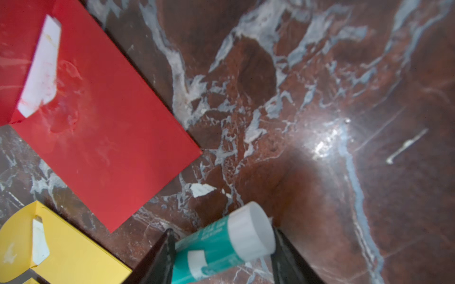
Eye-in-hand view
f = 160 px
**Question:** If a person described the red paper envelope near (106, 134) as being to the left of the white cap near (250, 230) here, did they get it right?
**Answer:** Yes.

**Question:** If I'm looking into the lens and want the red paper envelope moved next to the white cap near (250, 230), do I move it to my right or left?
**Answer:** Left.

